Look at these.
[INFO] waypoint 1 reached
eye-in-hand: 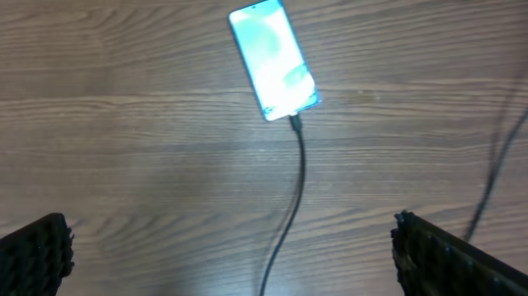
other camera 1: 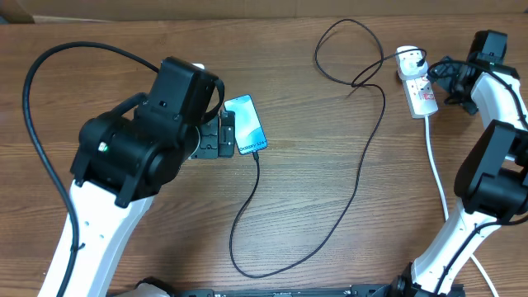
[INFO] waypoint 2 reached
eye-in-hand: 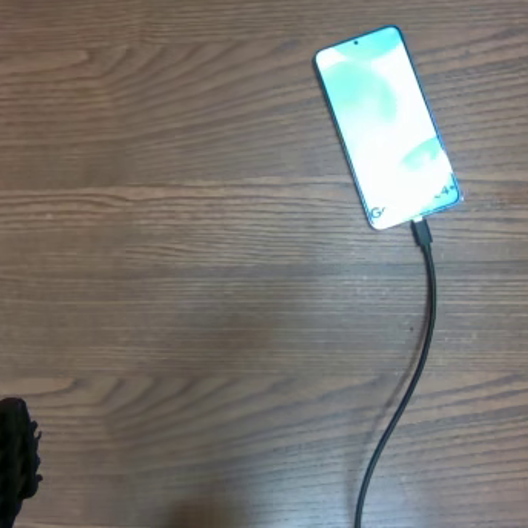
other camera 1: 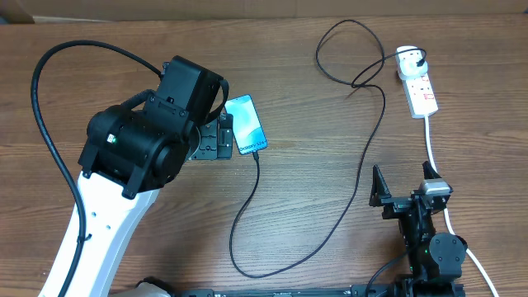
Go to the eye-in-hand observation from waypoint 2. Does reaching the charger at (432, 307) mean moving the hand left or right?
right
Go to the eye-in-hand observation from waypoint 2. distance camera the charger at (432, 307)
15.6 inches
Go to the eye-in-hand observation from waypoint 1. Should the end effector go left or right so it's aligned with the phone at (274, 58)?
right
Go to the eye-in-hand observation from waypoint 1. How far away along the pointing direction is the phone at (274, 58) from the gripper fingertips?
13.6 inches
